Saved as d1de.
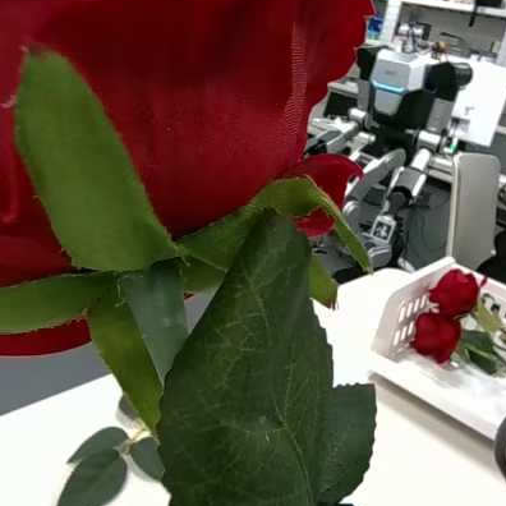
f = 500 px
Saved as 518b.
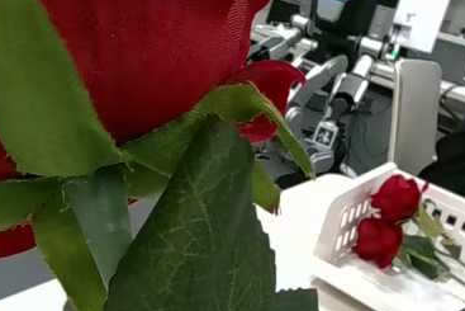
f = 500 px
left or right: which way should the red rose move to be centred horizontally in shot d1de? left
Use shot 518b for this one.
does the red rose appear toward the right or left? right
